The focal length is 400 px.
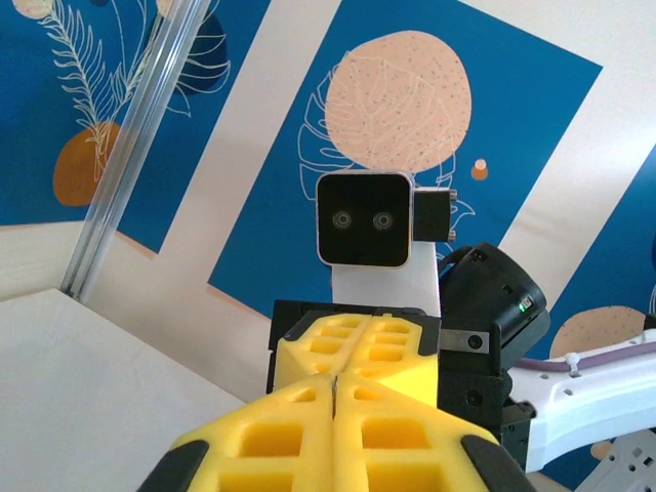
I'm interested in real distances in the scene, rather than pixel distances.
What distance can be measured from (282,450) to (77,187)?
746mm

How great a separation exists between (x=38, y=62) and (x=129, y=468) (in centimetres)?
51.9

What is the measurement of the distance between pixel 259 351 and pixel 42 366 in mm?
330

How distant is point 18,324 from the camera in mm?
598

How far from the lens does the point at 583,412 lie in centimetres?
28.0

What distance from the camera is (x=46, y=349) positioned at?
0.580 metres

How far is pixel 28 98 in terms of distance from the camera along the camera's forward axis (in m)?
0.524

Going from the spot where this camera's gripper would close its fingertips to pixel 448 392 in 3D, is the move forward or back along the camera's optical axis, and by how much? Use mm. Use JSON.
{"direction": "forward", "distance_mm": 71}

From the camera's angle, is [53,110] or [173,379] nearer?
[53,110]

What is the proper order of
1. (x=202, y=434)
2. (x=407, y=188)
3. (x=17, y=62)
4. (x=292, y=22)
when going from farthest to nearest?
1. (x=292, y=22)
2. (x=17, y=62)
3. (x=407, y=188)
4. (x=202, y=434)

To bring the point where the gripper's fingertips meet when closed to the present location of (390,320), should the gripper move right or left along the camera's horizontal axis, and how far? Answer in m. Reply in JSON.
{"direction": "right", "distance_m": 0.021}

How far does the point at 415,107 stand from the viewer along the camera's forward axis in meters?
0.658

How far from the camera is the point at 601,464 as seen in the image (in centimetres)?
39.0

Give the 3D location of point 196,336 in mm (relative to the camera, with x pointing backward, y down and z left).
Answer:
(-760, 173, 250)

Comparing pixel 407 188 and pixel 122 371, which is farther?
pixel 122 371

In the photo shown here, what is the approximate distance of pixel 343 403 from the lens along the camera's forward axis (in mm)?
76

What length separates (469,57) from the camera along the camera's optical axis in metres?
0.637

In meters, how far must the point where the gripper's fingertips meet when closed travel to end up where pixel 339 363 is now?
0.021

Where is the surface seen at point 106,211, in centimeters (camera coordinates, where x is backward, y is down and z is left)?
(-74.3, -6.2, 41.3)

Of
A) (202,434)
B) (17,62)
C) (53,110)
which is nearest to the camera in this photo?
(202,434)

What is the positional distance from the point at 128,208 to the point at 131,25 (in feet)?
1.033

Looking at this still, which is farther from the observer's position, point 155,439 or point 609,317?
point 609,317

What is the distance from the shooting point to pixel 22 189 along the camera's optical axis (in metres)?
0.581

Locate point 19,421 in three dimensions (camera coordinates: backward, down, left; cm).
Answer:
(-45.8, 20.3, 35.4)

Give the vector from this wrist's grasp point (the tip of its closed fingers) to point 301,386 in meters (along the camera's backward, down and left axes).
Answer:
(0.010, -0.006, 0.007)

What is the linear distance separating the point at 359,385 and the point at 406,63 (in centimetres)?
66.9

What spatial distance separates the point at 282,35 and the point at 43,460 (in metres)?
0.681
